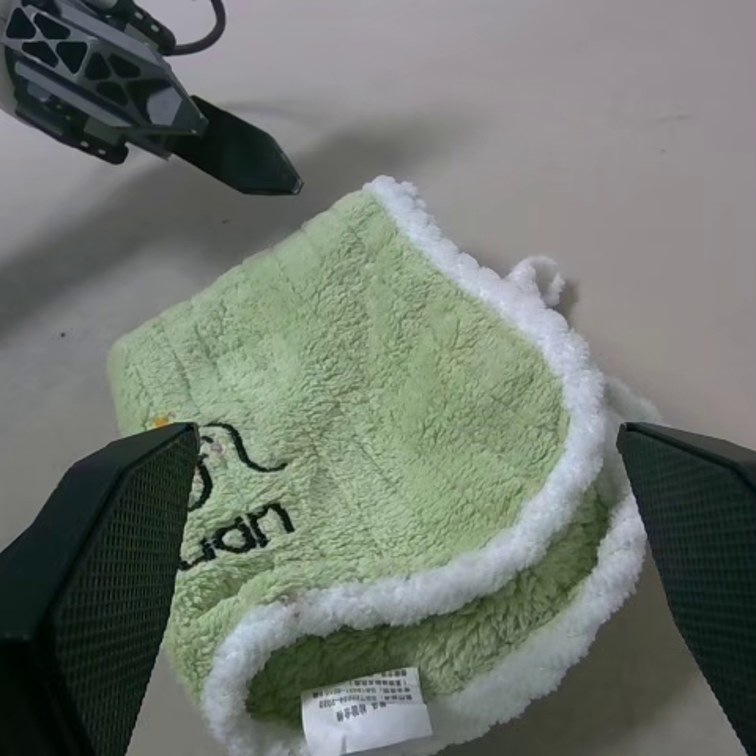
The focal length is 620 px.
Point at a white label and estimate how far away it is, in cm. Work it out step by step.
Location: (367, 712)
Opposite edges: (302, 728), (422, 700)
Apparent size = √((422 - 302)² + (728 - 700)²) = 123 px
True size ≈ 2.5 cm
Depth = focal length × true size / apparent size = 620 × 2.5 / 123 = 12.6 cm
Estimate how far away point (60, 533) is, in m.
0.07
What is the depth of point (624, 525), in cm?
13.1
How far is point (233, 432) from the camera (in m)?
0.18
